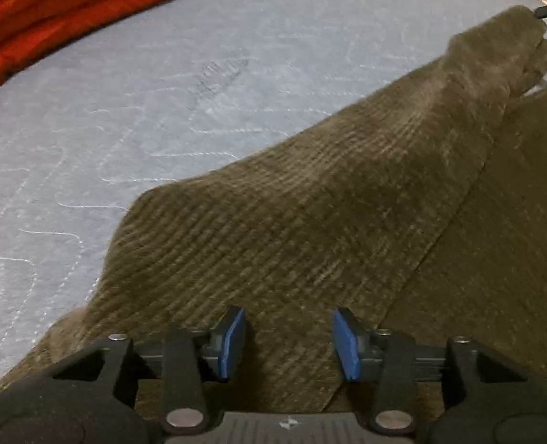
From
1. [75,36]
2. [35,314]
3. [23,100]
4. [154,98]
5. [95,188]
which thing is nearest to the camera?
[35,314]

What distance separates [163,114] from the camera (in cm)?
38.0

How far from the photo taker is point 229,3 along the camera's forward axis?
1.917 ft

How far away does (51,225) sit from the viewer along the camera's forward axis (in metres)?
0.301

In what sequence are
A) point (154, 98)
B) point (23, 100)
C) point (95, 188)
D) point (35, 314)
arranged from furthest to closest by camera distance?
1. point (23, 100)
2. point (154, 98)
3. point (95, 188)
4. point (35, 314)

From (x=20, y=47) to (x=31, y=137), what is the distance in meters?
0.327

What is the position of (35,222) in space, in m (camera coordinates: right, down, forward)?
(-0.245, -0.001, 0.305)

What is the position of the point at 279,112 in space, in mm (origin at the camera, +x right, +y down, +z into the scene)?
(6, -114, 359)

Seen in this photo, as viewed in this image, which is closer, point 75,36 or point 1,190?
point 1,190

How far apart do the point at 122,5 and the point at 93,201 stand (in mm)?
533

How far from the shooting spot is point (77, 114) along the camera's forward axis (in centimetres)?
40.8

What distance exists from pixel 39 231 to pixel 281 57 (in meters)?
0.355

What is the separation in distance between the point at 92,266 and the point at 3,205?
0.184 metres

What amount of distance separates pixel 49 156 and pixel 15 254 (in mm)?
139

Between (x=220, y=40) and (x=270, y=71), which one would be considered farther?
(x=220, y=40)

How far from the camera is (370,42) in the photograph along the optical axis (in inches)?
17.55

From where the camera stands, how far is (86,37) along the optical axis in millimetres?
589

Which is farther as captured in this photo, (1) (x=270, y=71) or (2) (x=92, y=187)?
(1) (x=270, y=71)

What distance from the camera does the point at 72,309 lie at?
0.248 m

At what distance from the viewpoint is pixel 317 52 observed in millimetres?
434

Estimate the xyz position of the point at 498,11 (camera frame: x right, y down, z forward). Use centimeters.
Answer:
(47.0, -45.9, 54.5)

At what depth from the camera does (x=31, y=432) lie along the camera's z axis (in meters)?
0.048

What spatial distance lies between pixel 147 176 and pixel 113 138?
0.298 ft
